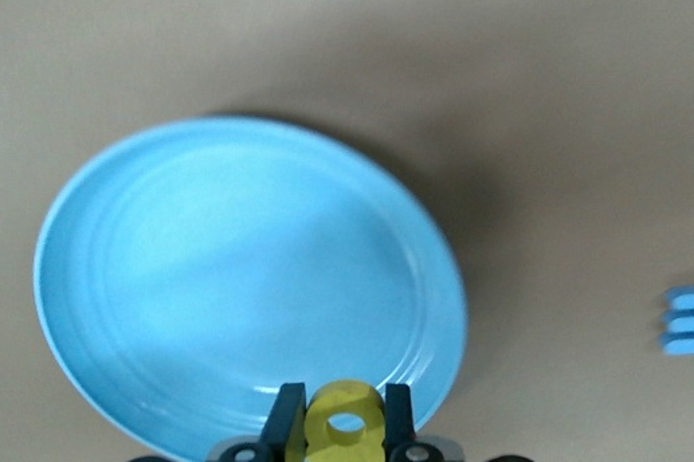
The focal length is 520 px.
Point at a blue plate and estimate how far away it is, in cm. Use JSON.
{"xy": [224, 258], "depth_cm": 24.8}
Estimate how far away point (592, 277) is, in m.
0.255
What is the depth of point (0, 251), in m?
0.256
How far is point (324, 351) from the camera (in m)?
0.267
